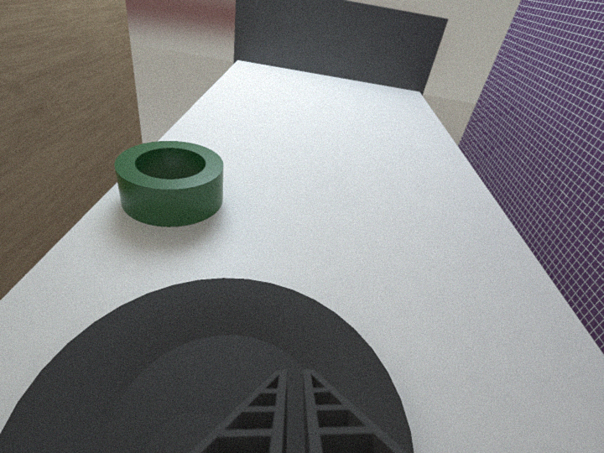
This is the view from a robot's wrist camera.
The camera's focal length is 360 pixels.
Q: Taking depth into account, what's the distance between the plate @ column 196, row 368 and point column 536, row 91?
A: roughly 88.8 cm
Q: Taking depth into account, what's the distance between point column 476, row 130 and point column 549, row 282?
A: roughly 74.8 cm
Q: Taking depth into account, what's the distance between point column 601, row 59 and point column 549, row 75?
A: roughly 13.4 cm
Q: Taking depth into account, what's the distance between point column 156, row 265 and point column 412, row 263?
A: roughly 26.9 cm
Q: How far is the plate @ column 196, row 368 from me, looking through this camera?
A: Approximately 26.3 cm.
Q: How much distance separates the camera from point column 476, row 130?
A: It's about 104.1 cm away.
